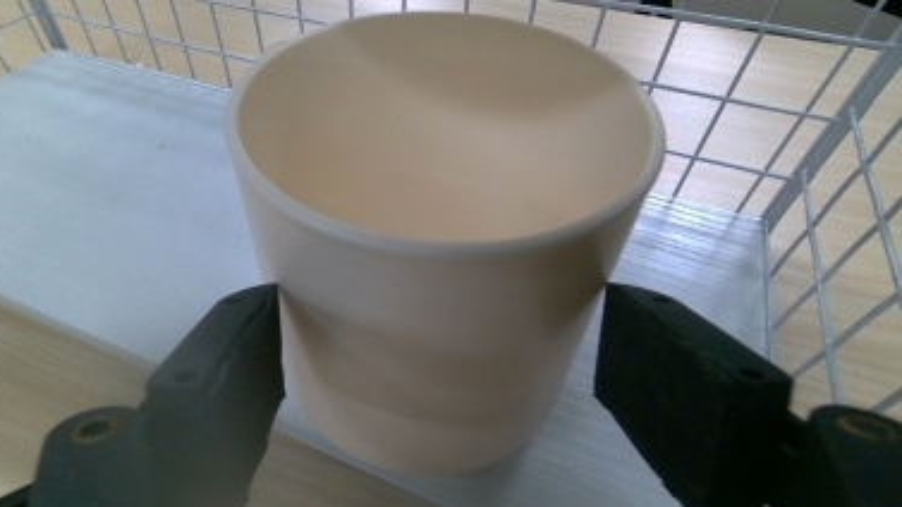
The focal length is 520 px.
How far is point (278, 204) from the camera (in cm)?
7.5
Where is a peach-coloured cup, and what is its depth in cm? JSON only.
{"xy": [446, 139], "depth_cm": 16.2}
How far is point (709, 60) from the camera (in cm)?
33.8
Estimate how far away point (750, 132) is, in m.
0.284
